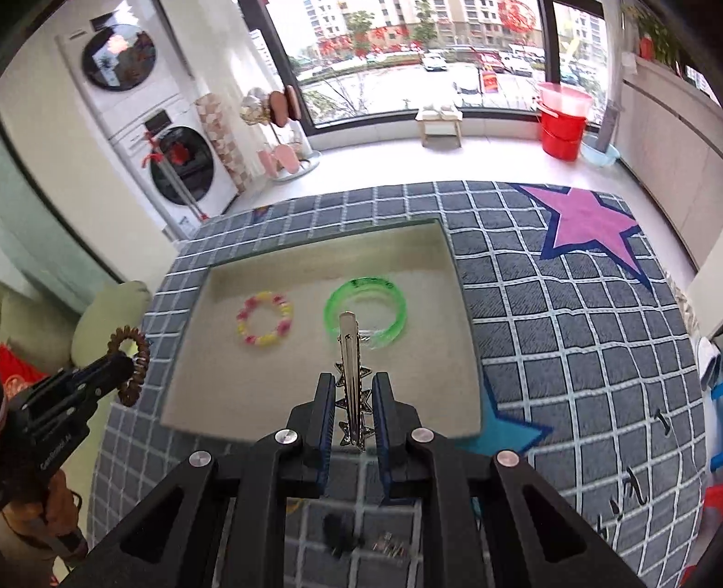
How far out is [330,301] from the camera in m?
0.268

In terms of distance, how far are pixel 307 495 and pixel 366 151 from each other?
6.390 ft

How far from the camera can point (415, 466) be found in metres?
0.066

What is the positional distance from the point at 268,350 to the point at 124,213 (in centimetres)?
100.7

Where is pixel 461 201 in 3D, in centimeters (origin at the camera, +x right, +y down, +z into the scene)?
(13.1, -12.2, 34.2)

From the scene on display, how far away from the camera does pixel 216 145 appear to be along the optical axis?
4.905 ft

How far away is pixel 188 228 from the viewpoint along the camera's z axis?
4.493ft

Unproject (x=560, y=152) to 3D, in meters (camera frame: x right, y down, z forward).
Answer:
(1.222, -0.889, 1.256)

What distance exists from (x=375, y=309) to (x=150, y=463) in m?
0.316

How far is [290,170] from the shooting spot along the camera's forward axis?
66.62 inches

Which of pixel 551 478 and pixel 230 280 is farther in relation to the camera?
pixel 230 280

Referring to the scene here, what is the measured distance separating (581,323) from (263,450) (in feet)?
0.897

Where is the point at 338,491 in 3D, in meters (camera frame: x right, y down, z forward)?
(-0.016, 0.150, 0.177)

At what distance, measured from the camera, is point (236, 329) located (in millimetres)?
295

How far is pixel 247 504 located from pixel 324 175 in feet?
5.861

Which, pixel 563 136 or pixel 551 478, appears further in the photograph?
pixel 563 136

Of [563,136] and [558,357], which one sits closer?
[558,357]

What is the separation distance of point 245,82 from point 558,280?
2.009 m

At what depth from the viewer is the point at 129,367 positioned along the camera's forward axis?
0.153 m

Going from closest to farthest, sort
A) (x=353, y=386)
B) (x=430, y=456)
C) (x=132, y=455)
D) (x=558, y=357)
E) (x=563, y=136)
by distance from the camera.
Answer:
(x=430, y=456), (x=353, y=386), (x=558, y=357), (x=132, y=455), (x=563, y=136)

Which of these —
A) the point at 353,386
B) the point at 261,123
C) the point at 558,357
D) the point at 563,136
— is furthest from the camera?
the point at 261,123

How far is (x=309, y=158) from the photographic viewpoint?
1825 millimetres

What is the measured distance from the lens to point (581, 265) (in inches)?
9.54
